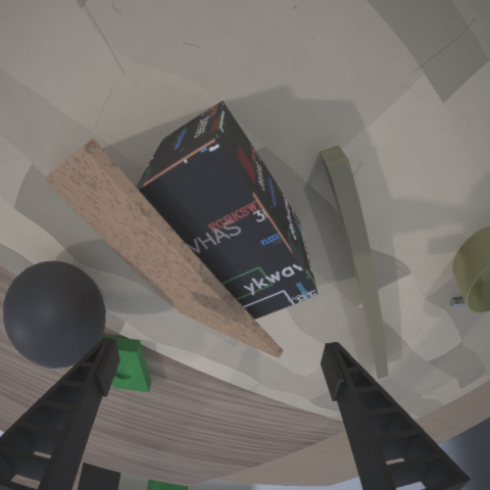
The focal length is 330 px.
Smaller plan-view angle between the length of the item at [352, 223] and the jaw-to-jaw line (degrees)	64°
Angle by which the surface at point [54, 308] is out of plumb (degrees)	27°
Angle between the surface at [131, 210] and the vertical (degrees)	51°
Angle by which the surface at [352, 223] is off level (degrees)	0°
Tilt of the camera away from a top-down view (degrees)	38°
